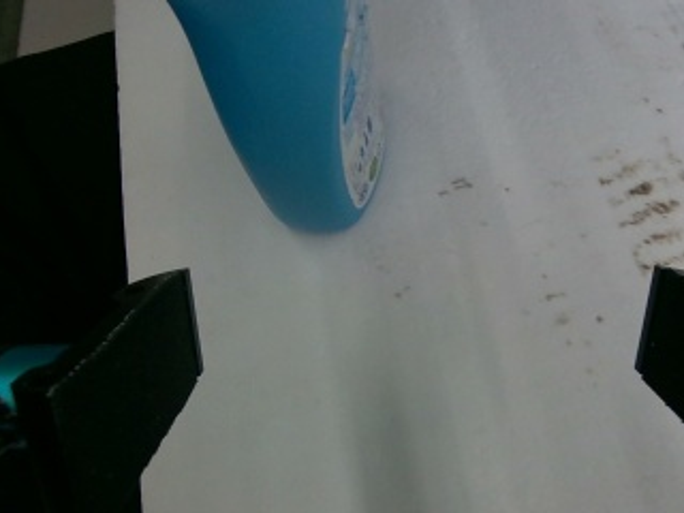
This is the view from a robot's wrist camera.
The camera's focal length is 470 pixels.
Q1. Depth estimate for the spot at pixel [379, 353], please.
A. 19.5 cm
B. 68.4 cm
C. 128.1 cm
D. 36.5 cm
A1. A

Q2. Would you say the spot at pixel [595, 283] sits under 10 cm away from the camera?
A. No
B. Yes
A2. A

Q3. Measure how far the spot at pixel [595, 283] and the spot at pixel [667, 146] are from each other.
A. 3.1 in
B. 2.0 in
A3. A

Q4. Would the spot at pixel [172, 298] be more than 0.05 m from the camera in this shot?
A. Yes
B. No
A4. A

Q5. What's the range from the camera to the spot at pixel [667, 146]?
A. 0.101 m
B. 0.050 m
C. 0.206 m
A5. C

